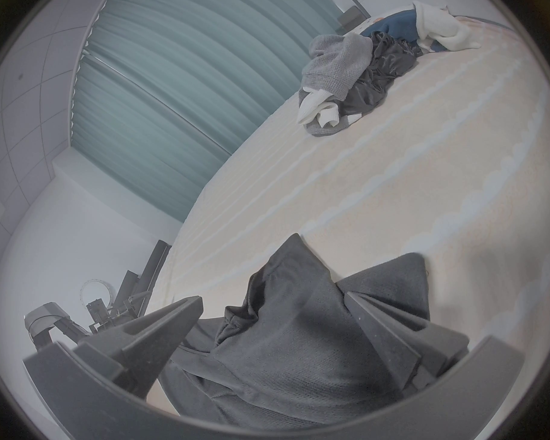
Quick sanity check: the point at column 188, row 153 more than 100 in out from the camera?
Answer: No.
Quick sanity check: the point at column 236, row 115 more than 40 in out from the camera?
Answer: Yes.
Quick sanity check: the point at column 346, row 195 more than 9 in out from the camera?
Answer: No.
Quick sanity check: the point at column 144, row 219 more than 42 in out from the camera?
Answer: Yes.
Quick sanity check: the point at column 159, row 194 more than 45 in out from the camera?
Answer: Yes.
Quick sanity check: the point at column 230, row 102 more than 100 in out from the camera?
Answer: No.
